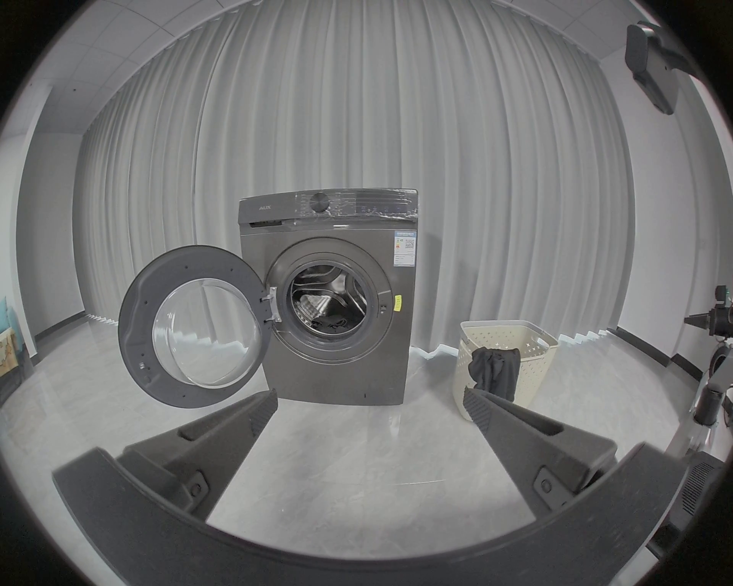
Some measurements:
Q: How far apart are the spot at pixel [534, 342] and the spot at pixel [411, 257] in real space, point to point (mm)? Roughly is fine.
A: 704 mm
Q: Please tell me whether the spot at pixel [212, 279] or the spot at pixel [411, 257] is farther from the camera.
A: the spot at pixel [411, 257]
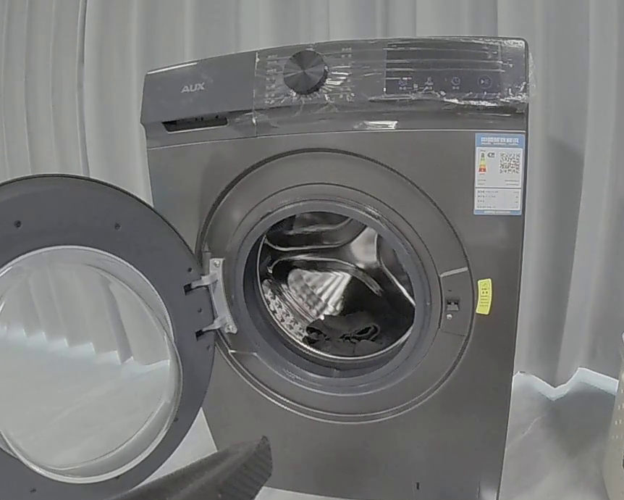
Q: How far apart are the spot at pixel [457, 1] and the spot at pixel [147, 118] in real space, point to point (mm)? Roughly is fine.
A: 762 mm
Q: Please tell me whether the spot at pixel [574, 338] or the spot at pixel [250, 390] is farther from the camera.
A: the spot at pixel [574, 338]
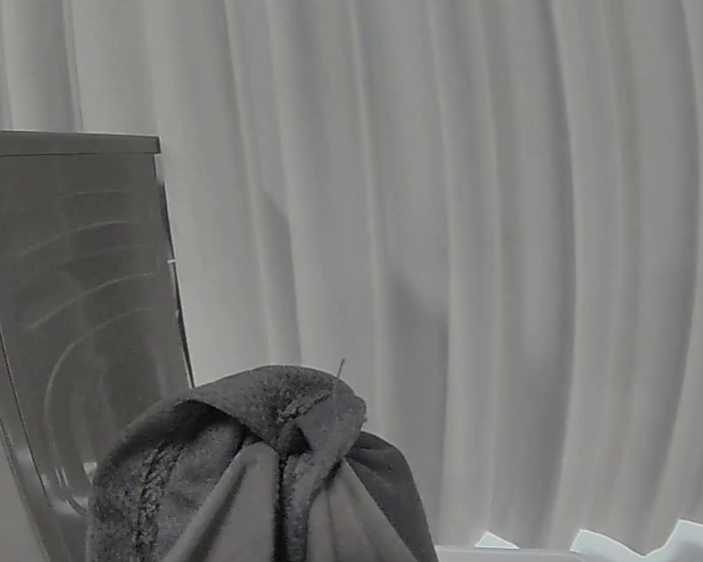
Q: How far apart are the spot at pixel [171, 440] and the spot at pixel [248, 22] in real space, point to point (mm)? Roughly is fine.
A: 744 mm
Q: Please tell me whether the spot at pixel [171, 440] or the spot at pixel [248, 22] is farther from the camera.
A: the spot at pixel [248, 22]
